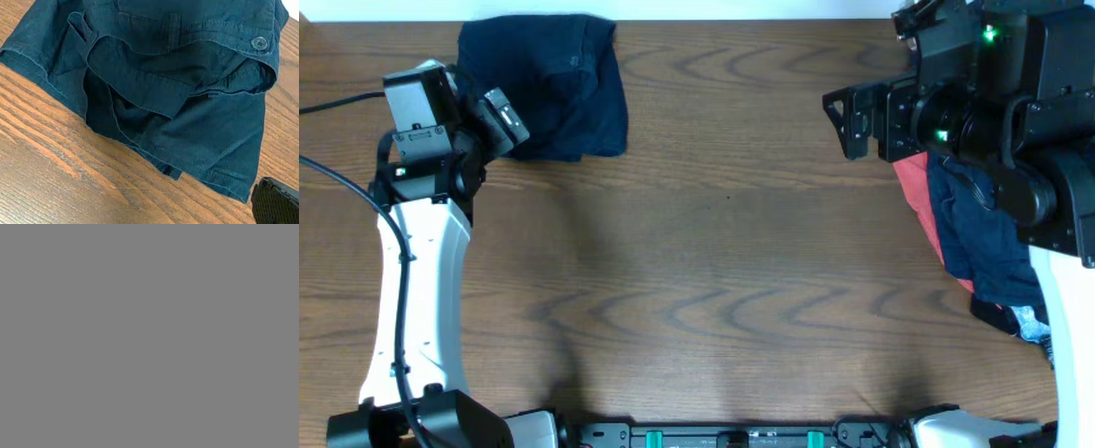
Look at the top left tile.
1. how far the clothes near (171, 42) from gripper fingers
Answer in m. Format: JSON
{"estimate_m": 0.247}
